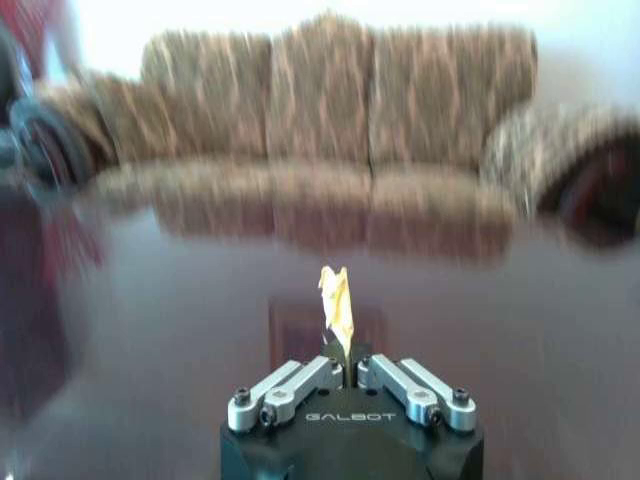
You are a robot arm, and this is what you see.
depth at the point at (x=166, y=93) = 1.76 m.
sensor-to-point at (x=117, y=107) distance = 1.40 m.
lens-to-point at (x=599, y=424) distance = 0.26 m.
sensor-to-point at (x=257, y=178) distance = 1.23 m.
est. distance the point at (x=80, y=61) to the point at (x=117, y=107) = 1.15 m.
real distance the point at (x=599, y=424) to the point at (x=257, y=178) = 1.12 m.
